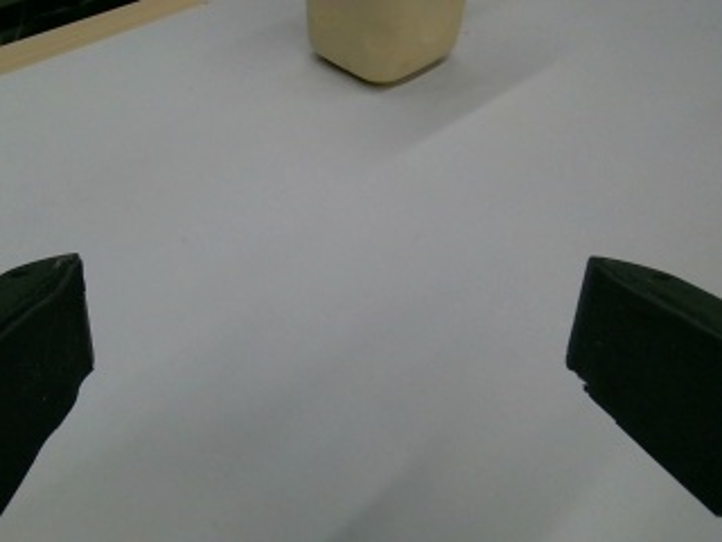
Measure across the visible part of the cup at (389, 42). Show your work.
True size ≈ 9.4 cm
Opposite edges: (310, 42), (454, 42)
Size in pixels = 454 − 310 = 144 px
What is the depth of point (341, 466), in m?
0.158
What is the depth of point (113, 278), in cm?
21.2
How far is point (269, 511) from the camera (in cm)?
15.0
